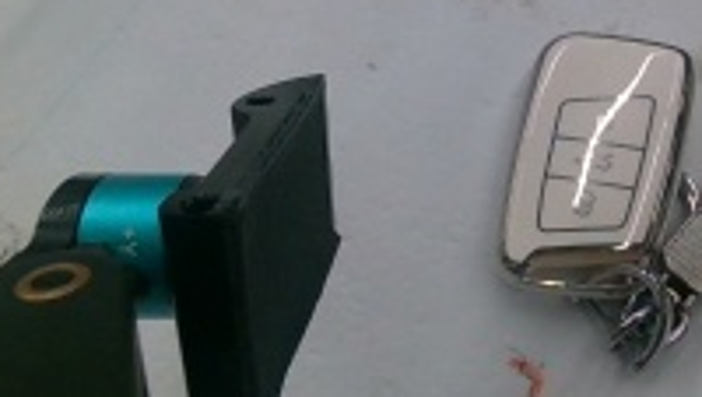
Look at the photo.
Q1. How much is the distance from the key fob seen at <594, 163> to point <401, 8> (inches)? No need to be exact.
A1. About 3 in

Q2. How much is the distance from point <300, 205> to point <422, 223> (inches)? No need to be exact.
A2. About 4 in

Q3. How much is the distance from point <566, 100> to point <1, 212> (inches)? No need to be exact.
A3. About 6 in

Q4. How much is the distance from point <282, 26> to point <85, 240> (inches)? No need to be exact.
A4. About 6 in

